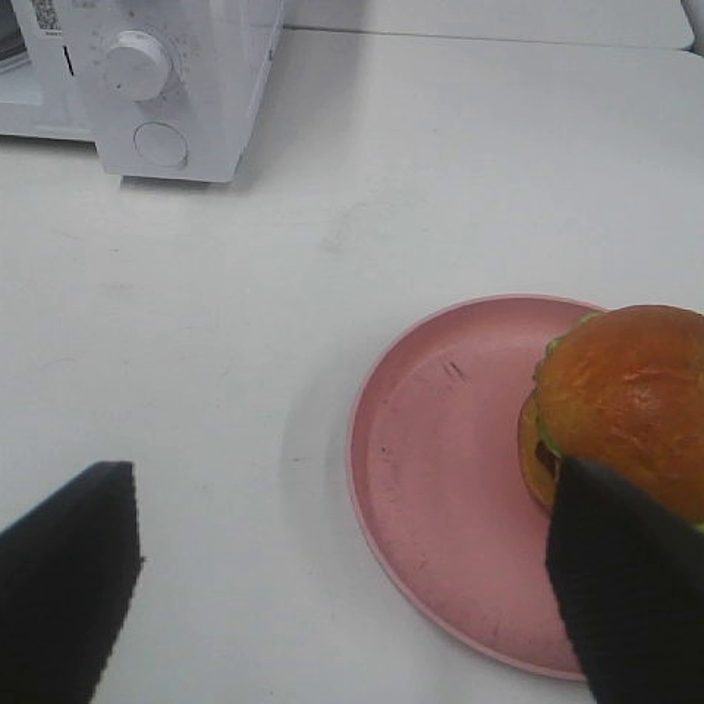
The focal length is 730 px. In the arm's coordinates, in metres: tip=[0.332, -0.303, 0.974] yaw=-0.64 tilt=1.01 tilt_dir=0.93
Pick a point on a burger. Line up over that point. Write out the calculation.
Burger: at (659, 412)
Going straight down, the gripper lands: below the image
Error right in the image ≈ 0.120 m
Error up in the image ≈ 0.085 m
Image right, in the arm's axes = (cos(yaw), sin(yaw)) = (cos(-0.64), sin(-0.64)) = (0.802, -0.597)
Image up, in the arm's axes = (-sin(yaw), cos(yaw)) = (0.597, 0.802)
Move = error right × image right + error up × image up = 0.120 × (0.802, -0.597) + 0.085 × (0.597, 0.802) = (0.147, -0.003) m
Target = tip + move = (0.332, -0.303) + (0.147, -0.003) = (0.479, -0.306) m
Length of the move = √(0.147² + (-0.003)²) = 0.147 m
Lined up already (within 0.02 m)? 0.147 ≥ 0.02, so no
